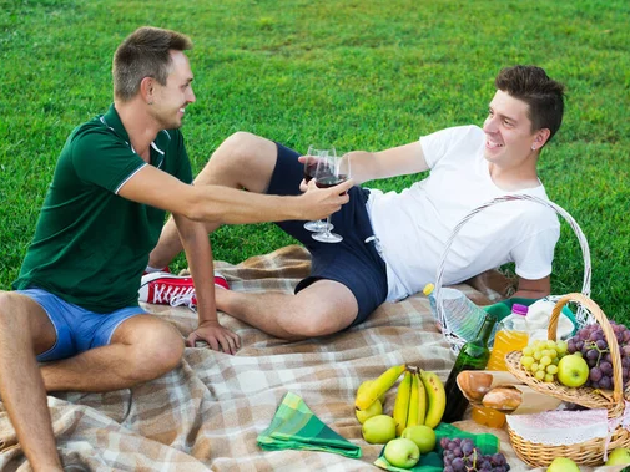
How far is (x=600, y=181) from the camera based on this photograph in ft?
24.6

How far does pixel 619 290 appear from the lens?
572 centimetres

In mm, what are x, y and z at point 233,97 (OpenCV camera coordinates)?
(-806, -1377, 9068)

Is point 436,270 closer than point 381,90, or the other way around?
point 436,270

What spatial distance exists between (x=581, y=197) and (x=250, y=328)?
3.23m

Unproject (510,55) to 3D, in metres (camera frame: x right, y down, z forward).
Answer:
(2.29, -2.12, 10.65)

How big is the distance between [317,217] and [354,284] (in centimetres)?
91

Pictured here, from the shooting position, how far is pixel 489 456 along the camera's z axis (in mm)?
3806

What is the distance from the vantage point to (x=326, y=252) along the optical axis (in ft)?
17.6

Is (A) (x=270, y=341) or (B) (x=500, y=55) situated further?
(B) (x=500, y=55)

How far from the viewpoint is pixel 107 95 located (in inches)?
351

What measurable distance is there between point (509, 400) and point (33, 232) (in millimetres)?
3605

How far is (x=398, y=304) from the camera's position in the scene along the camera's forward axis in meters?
5.34

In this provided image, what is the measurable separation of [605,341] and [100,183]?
2332mm

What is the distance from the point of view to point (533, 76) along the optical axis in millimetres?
5145

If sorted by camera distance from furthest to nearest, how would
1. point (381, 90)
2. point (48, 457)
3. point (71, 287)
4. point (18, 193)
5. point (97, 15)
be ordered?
point (97, 15), point (381, 90), point (18, 193), point (71, 287), point (48, 457)

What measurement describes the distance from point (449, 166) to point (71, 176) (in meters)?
2.28

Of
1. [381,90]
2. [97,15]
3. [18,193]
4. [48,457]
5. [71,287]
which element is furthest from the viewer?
[97,15]

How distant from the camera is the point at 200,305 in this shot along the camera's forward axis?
4977mm

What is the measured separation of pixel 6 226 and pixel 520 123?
3473mm

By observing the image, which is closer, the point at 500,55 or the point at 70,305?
the point at 70,305

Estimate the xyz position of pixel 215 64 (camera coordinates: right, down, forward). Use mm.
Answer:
(-1113, -1920, 10171)

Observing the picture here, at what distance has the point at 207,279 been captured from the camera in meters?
4.91
